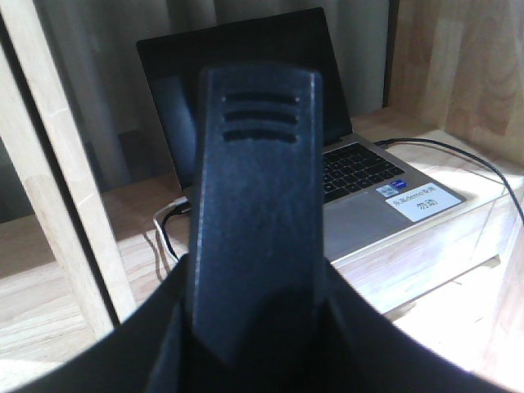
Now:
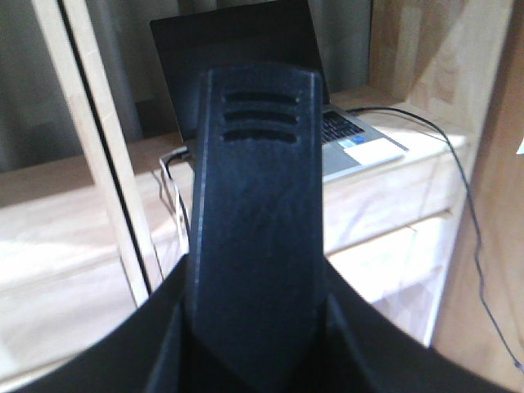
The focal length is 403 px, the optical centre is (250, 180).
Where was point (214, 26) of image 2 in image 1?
[216, 46]
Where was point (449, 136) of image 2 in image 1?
[505, 175]
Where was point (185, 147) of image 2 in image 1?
[184, 198]
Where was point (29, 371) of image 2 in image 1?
out of view
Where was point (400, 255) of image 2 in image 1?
[443, 314]
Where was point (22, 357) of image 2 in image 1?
out of view
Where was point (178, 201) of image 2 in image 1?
hidden
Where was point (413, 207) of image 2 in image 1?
[461, 260]
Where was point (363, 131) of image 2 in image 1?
[401, 171]
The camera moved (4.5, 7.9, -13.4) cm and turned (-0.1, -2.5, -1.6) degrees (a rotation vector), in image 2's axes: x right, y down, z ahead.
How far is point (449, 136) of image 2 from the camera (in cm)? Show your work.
Same point in image 1: (505, 175)
Lens distortion: small
With the camera's turn undone = (505, 175) rotated by (0.1, 2.5, 1.6) degrees = (530, 182)
Shift in x = 530 - 449 = 81 px
Pixels from centre = 530 - 250 = 280 px
Depth = (focal length * move right - pixels from centre * move ahead) / shift = (403 * 4.5 - 280 * (-13.4)) / 81 = (1813.5 - (-3752)) / 81 = 5565.5 / 81 = 68.7 cm
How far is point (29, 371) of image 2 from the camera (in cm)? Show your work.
Same point in image 1: out of view, so can't triangulate
Depth: about 56.0 cm
